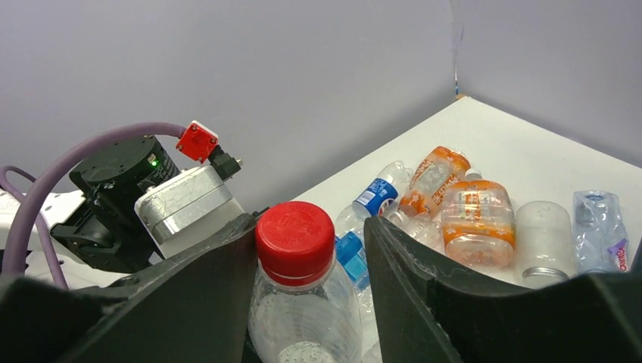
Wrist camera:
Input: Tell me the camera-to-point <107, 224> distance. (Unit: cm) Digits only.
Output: 26.8
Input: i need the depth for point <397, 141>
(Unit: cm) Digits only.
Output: 82.3
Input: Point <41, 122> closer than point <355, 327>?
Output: Nope.
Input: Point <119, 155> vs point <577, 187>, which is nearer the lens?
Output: point <119, 155>
